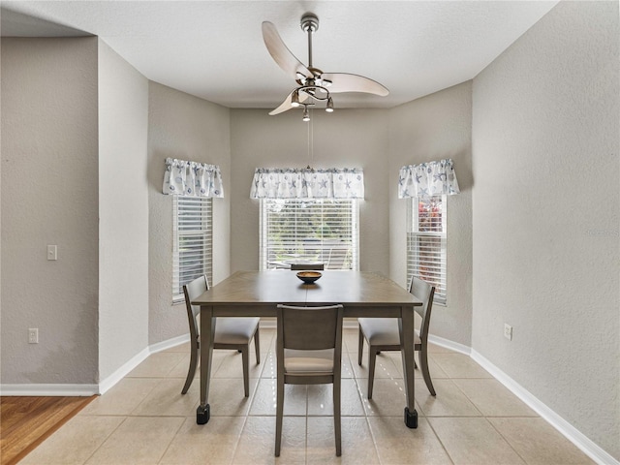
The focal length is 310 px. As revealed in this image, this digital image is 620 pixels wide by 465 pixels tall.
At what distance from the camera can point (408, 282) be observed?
3.59 metres

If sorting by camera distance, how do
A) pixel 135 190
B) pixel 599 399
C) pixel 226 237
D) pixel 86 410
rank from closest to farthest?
pixel 599 399
pixel 86 410
pixel 135 190
pixel 226 237

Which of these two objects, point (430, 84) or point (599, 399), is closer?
point (599, 399)

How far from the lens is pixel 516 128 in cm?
239

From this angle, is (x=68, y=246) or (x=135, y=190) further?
(x=135, y=190)

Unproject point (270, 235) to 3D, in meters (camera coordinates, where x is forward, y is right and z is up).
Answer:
(3.86, -0.49, -0.04)

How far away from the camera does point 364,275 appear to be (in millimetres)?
2873

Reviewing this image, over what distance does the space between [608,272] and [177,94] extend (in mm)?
3841

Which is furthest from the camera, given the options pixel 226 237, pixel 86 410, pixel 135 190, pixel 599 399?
pixel 226 237

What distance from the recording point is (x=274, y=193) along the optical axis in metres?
3.73

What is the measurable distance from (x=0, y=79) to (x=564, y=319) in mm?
4316

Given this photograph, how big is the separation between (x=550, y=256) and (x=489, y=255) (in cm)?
70

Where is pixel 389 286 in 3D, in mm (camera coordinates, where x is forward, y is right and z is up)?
(2398, 627, -422)

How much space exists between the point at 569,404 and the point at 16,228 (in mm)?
4007

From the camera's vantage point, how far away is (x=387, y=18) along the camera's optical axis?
7.04 ft

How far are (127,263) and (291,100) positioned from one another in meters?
2.01

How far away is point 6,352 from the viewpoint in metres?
2.31

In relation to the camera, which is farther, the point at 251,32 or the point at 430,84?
the point at 430,84

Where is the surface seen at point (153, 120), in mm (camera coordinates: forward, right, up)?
(3109, -1590, 1137)

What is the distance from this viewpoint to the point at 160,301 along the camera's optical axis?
3.15 meters

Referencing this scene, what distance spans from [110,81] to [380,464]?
332 centimetres

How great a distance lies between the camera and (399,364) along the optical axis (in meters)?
2.82

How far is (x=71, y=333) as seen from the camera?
7.71 feet
